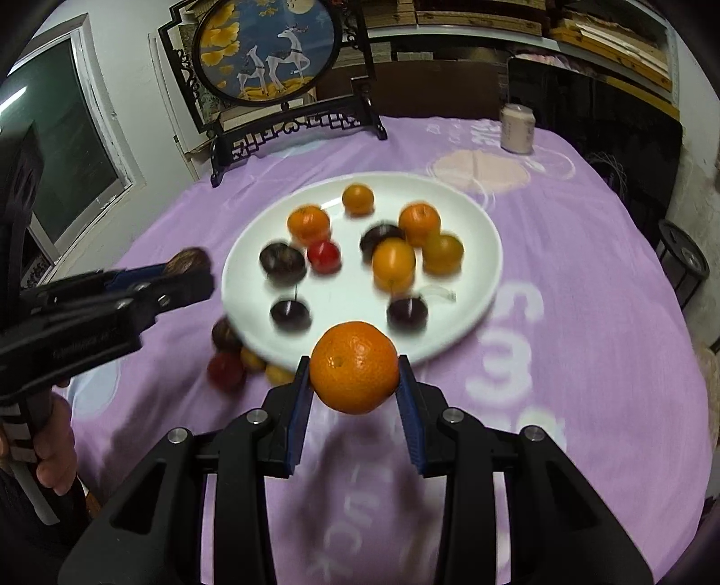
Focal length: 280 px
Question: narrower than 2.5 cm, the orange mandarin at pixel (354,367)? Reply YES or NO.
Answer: NO.

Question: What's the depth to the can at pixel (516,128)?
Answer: I'd say 36.7 cm.

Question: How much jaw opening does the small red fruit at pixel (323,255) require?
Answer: I'd estimate 2.8 cm.

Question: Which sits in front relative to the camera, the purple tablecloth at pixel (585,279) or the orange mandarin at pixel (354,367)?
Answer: Going with the orange mandarin.

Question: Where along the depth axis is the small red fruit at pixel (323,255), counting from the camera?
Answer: Somewhere near 24.1 cm.

